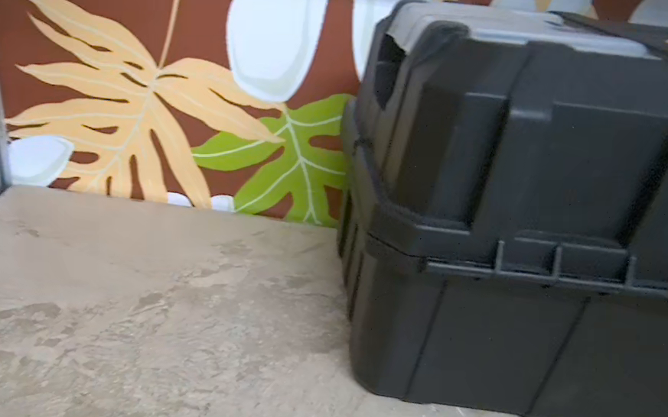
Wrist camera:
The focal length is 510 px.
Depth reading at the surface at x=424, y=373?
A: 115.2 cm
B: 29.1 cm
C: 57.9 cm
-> B
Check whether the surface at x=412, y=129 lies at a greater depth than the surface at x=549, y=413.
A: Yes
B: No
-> B
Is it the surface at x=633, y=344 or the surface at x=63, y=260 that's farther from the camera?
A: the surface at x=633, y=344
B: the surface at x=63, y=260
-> B
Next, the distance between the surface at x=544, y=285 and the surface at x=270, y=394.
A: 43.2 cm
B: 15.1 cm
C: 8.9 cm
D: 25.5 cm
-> B
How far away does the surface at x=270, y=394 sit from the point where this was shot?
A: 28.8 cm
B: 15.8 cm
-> A
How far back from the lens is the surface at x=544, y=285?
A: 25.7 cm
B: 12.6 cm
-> A
